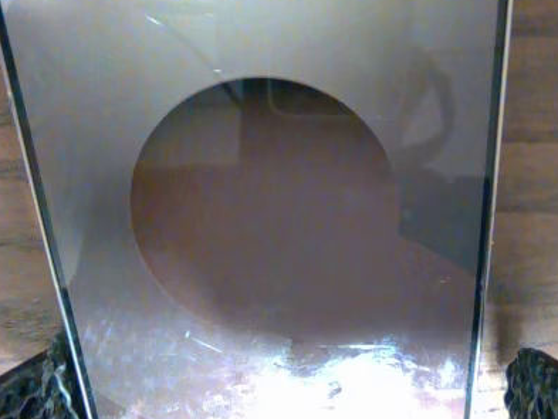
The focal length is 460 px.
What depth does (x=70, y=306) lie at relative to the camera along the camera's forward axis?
88 mm

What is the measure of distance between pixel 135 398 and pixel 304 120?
65mm

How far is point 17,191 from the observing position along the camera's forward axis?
8.7cm

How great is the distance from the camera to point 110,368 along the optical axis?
0.301 feet

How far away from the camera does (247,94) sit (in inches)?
2.92

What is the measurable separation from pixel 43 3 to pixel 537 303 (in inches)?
4.14

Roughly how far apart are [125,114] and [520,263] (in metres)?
0.080

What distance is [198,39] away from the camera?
0.235ft

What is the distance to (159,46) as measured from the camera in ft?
0.237

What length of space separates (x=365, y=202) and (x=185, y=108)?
3.4 centimetres

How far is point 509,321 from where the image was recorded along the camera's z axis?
9.4 cm

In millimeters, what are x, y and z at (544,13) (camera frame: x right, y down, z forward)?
(45, -33, 75)

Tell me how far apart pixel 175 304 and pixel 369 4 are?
2.41 inches

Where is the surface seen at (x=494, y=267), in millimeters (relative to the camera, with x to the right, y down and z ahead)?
(44, 12, 91)

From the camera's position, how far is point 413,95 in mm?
73

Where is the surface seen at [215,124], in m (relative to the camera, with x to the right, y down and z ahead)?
(-0.010, -0.014, 0.076)

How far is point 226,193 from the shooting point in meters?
0.080

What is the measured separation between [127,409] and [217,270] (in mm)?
37
